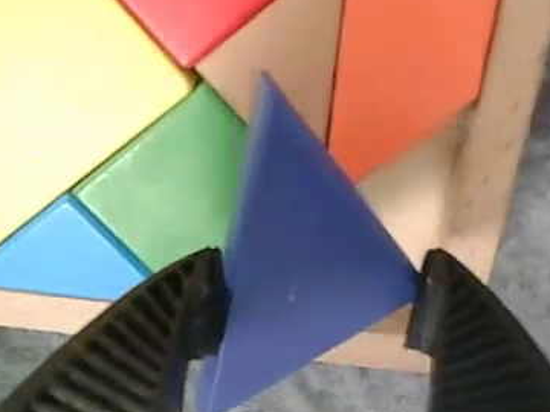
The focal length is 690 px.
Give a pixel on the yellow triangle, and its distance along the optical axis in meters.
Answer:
(11, 74), 0.125 meters

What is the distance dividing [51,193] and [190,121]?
32 millimetres

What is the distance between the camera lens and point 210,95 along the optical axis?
0.124m

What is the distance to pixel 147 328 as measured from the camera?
0.103 meters

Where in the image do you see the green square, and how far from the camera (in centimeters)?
[173, 179], 13.2 centimeters

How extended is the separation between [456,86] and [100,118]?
6.5 cm

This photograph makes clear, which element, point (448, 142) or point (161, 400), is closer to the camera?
point (161, 400)

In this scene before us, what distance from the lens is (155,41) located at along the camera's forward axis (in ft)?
0.394

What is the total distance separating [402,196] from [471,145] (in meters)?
0.019

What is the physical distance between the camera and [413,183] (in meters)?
0.138

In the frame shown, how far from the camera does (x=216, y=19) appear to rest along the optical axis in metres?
0.117

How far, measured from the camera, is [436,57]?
0.117m

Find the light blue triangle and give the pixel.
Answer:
(58, 255)

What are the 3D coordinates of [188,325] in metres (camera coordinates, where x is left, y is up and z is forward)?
(0.013, -0.019, 0.109)

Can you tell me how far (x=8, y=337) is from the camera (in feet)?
0.542

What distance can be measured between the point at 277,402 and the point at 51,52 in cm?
9.6

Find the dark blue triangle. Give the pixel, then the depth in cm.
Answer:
(294,255), 11.2 cm

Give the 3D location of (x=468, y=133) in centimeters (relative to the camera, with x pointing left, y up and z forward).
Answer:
(-3.7, 1.4, 12.9)

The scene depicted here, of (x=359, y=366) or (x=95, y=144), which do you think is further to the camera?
(x=359, y=366)

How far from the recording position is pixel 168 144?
0.129 meters

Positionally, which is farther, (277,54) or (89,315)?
(89,315)
